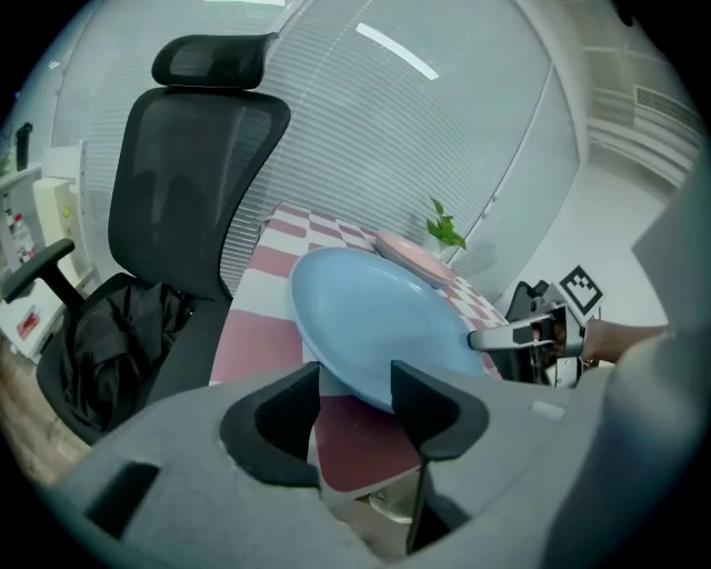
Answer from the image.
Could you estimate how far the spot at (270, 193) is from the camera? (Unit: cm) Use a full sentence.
Along the camera's viewing axis, the spot at (270, 193) is 48.2 cm out.
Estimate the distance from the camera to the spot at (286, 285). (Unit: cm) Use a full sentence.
The spot at (286, 285) has a depth from the camera of 19.2 cm.
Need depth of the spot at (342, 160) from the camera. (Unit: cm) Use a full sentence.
Relative to the camera, the spot at (342, 160) sits at a depth of 47.6 cm.
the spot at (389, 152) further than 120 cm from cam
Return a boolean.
false
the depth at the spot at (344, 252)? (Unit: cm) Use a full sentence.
As far as I can tell, the spot at (344, 252) is 23.7 cm from the camera.
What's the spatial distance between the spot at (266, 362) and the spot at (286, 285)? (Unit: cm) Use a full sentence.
The 3D distance between the spot at (266, 362) and the spot at (286, 285) comes to 10.0 cm.
